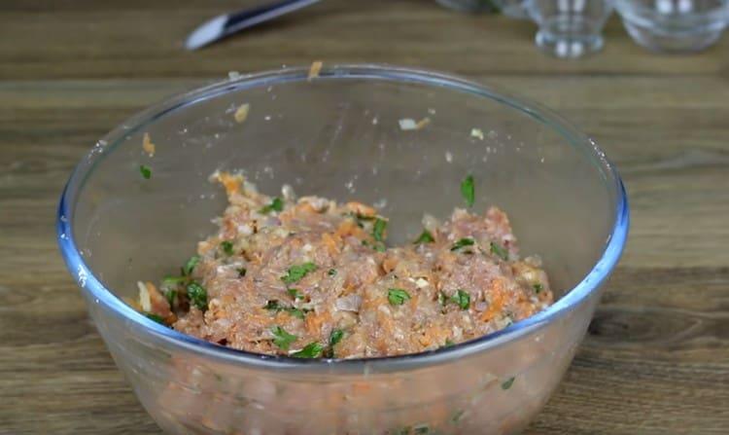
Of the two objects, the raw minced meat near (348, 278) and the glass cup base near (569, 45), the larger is the raw minced meat.
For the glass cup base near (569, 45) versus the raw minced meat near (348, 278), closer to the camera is the raw minced meat.
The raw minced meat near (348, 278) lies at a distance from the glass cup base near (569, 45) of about 0.38 m.
